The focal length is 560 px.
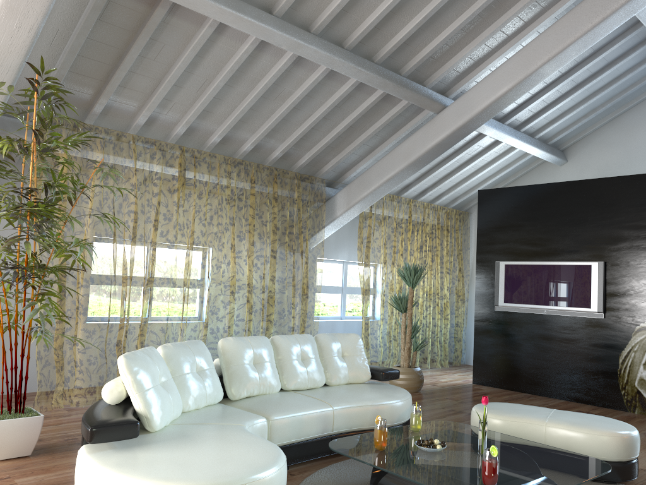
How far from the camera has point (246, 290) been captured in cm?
1121

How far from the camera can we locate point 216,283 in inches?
430

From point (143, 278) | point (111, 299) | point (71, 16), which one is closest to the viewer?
point (71, 16)

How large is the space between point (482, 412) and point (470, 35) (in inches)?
146

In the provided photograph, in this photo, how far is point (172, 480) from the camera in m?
2.30

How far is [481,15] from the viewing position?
17.8ft

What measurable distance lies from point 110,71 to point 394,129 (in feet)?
11.1

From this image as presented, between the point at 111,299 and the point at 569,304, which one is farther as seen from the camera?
the point at 111,299

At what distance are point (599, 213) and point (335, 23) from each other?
377cm

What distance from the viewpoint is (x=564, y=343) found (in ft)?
21.7

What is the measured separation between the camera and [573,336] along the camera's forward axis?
655 cm

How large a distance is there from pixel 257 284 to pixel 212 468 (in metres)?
9.04

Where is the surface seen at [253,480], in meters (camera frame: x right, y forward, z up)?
(-0.30, 2.42, -1.03)

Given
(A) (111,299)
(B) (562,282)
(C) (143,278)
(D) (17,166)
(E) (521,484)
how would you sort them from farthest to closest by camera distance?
(C) (143,278) > (A) (111,299) > (B) (562,282) > (D) (17,166) > (E) (521,484)

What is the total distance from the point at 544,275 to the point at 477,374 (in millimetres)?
1605

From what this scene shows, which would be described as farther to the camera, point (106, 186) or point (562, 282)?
point (562, 282)

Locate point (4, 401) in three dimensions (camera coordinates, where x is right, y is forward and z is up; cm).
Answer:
(-290, 510, -145)

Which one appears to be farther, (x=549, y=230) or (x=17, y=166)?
(x=549, y=230)

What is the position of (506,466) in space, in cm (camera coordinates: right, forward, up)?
(96, 293, -117)

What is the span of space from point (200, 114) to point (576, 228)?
4499 millimetres

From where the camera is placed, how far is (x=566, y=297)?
660 centimetres

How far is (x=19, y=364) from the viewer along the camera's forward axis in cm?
548

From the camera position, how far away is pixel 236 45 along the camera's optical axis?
494 centimetres
